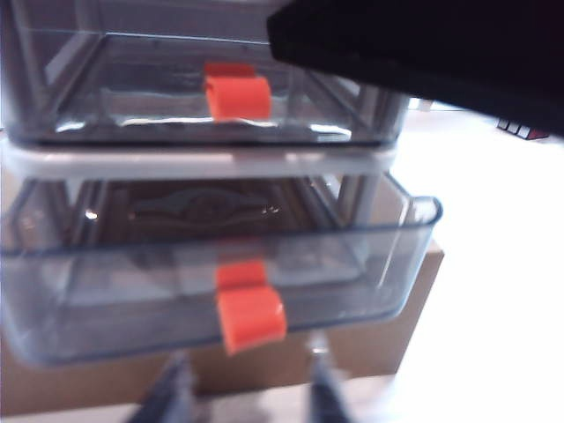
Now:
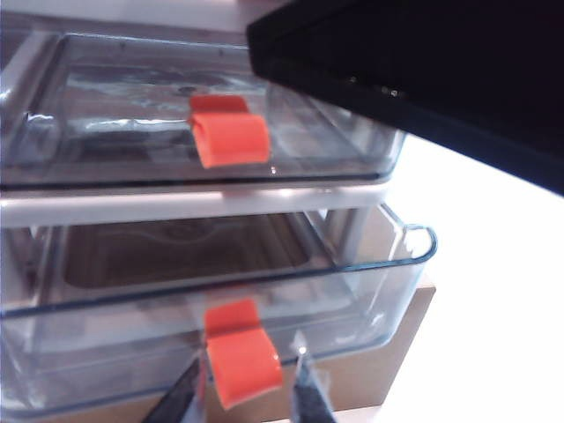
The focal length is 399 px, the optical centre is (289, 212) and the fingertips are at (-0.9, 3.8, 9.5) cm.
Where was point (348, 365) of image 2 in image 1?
[361, 335]
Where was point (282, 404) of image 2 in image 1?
[299, 371]
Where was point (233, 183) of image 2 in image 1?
[244, 146]
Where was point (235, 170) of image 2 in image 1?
[246, 135]
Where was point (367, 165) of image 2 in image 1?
[371, 134]
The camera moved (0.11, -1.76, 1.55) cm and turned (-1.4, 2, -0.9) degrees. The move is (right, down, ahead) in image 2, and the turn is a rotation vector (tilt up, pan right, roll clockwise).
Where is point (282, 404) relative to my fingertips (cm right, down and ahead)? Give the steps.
Match in image 1: (299, 371)
Lens distortion: small
Corrected for the turn = (299, 371) rotated by (1.4, -2, 0.9) degrees = (283, 360)
Parallax in y = 360 − 404 = -44 px
Pixels from centre = 360 − 212 = 148 px
Depth = (focal length × move down − pixels from centre × move ahead) ÷ parallax = (399 × (-1.76) − 148 × 1.55) ÷ (-44) = (-702.24 − 229.4) ÷ (-44) = -931.64 ÷ (-44) = 21.2 cm
Right of the camera = (x − centre x) × depth ÷ focal length = (282 − 289) × 21.2 ÷ 399 = -0.4 cm
Down from the camera = (y − centre y) × depth ÷ focal length = (404 − 212) × 21.2 ÷ 399 = 10.2 cm
From the fingertips = (right, down, depth) − fingertips = (-0.4, 10.2, 21.2) − (-0.9, 3.8, 9.5) = (0.5, 6.4, 11.7) cm
Is that point where the fingertips would close? no
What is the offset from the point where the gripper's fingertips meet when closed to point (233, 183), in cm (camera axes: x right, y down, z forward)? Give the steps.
Match in image 1: (244, 146)
Lens distortion: small
Corrected for the turn = (244, 146) rotated by (1.4, -2, 0.9) degrees = (231, 135)
Parallax in y = 135 − 183 = -48 px
Pixels from centre = 135 − 212 = -77 px
Depth = (focal length × move down − pixels from centre × move ahead) ÷ parallax = (399 × (-1.76) − (-77) × 1.55) ÷ (-48) = (-702.24 − (-119.35)) ÷ (-48) = -582.89 ÷ (-48) = 12.1 cm
Right of the camera = (x − centre x) × depth ÷ focal length = (233 − 289) × 12.1 ÷ 399 = -1.7 cm
Down from the camera = (y − centre y) × depth ÷ focal length = (183 − 212) × 12.1 ÷ 399 = -0.9 cm
From the fingertips = (right, down, depth) − fingertips = (-1.7, -0.9, 12.1) − (-0.9, 3.8, 9.5) = (-0.8, -4.7, 2.6) cm
Is that point where the fingertips would close? no
